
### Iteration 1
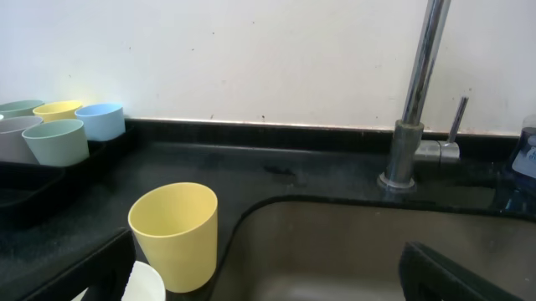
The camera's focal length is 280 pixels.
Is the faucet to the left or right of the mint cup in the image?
right
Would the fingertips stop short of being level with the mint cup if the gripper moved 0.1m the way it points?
Yep

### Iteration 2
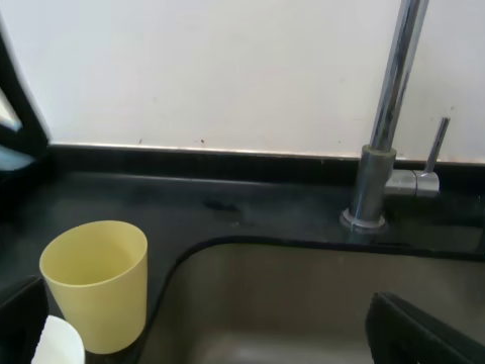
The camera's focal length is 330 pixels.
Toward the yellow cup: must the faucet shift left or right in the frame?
left
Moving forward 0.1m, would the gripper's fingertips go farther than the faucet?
Nope

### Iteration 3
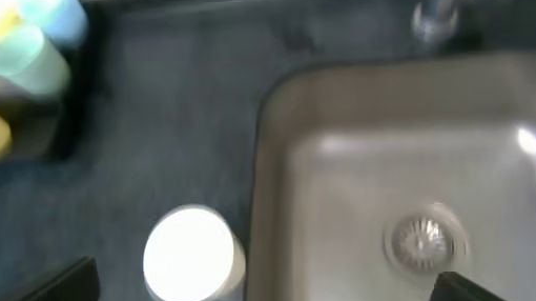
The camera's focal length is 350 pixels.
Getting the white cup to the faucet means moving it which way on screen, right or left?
right
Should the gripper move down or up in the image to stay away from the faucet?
down
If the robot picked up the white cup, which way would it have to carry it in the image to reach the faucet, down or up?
up
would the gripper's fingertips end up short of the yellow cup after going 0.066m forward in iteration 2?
Yep
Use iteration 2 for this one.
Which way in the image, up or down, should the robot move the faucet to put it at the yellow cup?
down
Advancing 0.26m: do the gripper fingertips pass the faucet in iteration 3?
Nope
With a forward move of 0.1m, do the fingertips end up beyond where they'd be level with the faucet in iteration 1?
Nope
